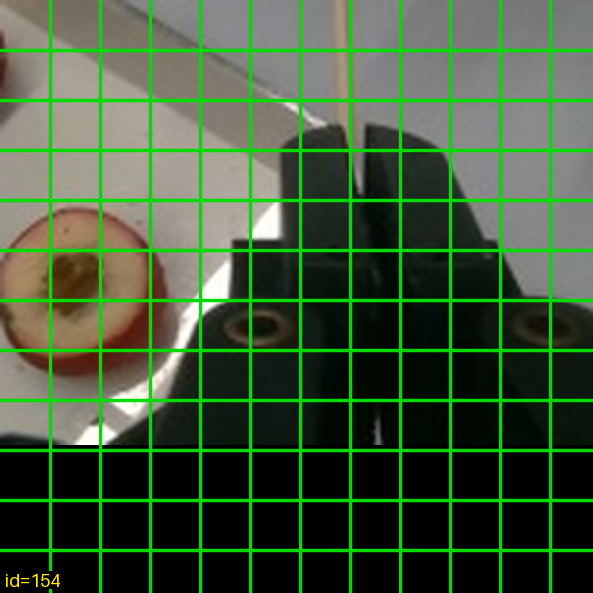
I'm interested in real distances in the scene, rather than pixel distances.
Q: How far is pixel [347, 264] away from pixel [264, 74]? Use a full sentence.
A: A straight line from pixel [347, 264] to pixel [264, 74] would be 114 millimeters long.
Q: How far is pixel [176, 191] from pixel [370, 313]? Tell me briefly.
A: distance from pixel [176, 191] to pixel [370, 313] is roughly 99 millimeters
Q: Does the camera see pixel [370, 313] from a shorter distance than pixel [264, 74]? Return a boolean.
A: true
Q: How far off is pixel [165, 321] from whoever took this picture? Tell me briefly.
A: Pixel [165, 321] sits 160 millimeters from the camera.
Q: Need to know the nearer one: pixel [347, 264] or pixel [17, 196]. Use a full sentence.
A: Between pixel [347, 264] and pixel [17, 196], the lens is nearest to pixel [347, 264].
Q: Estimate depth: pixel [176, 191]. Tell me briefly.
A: Looking through the camera, pixel [176, 191] is about 170 millimeters away.
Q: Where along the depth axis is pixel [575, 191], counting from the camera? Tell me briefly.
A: Measured from the camera, pixel [575, 191] is 174 millimeters away.
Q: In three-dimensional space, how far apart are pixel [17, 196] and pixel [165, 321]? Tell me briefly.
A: Straight-line distance, pixel [17, 196] to pixel [165, 321]: 42 millimeters.
